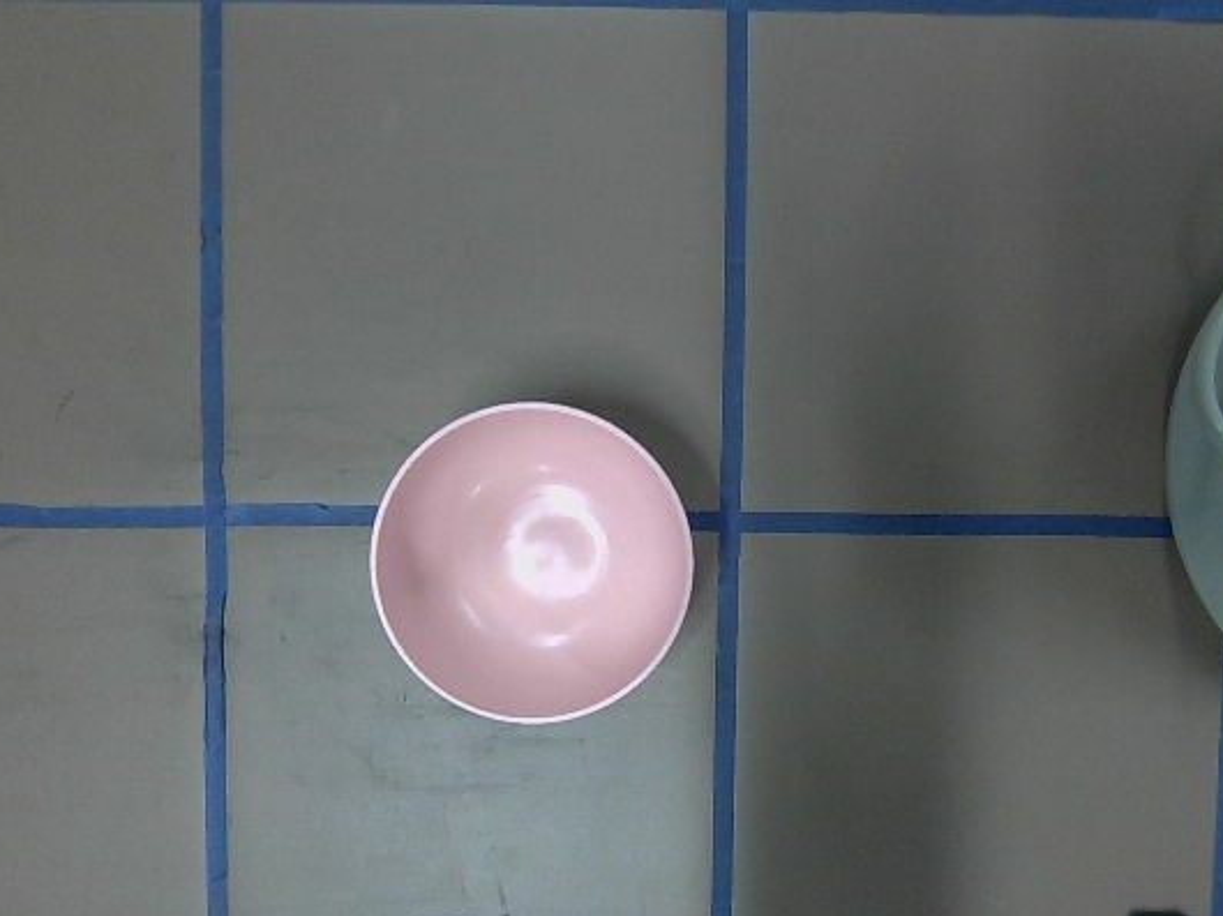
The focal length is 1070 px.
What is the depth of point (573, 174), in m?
0.490
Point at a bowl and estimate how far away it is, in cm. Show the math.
Pixel: (529, 559)
Edges: (417, 449), (646, 678)
Apparent size = √((646 - 417)² + (678 - 449)²) = 324 px
Real size ≈ 13.5 cm
Depth = focal length × real size / apparent size = 1070 × 13.5 / 324 = 44.6 cm
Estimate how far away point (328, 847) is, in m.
0.509
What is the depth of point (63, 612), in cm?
50.1
